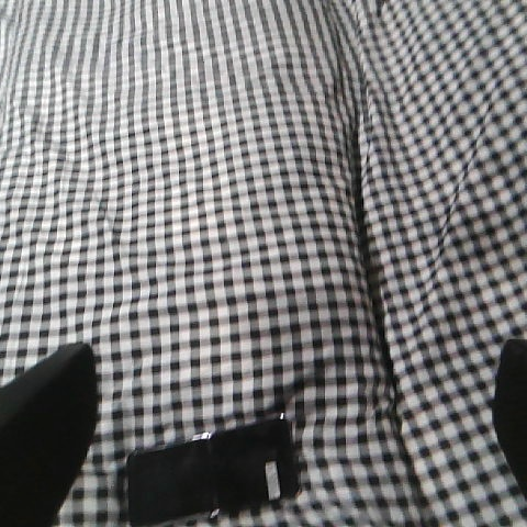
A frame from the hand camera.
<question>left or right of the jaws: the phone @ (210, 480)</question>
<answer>It's left for the phone @ (210, 480).</answer>
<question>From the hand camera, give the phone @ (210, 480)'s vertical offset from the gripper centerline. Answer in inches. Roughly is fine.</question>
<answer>The phone @ (210, 480) is 12 inches down.</answer>
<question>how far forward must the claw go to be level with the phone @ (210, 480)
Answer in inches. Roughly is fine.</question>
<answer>It's 11 inches.</answer>
